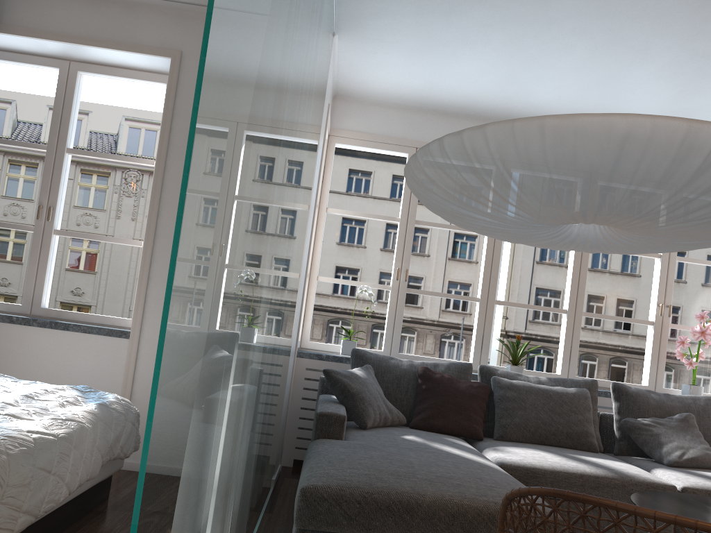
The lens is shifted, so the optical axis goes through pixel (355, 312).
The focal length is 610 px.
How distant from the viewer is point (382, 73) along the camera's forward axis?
13.9ft

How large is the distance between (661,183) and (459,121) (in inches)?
125

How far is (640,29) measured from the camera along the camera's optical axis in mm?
3303

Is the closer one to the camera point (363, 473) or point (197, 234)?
point (197, 234)

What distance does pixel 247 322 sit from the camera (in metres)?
1.64

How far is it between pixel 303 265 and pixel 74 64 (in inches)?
78.1

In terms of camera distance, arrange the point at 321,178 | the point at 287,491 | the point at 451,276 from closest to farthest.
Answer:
the point at 287,491, the point at 321,178, the point at 451,276

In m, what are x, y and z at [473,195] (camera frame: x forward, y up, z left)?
(2.16, 0.41, -0.42)

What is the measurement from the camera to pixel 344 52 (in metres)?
4.01

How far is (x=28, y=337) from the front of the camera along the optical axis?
3636mm

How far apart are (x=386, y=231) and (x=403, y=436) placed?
192 feet

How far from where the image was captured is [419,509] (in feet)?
7.01

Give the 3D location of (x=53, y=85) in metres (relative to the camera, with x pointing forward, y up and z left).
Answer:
(30.42, 11.28, 14.95)

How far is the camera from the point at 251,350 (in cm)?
180

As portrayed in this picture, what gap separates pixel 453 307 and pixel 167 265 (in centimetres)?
5572

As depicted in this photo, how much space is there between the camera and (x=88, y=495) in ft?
8.98

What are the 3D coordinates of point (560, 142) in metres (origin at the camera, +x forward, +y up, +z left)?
(1.77, 0.49, -0.59)

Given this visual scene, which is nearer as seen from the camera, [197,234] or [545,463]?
[197,234]

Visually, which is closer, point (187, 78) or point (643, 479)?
point (643, 479)

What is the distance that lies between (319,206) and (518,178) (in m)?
2.89

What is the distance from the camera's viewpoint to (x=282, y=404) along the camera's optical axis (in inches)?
140

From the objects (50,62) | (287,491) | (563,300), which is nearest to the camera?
(287,491)

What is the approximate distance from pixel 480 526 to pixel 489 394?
1959 millimetres
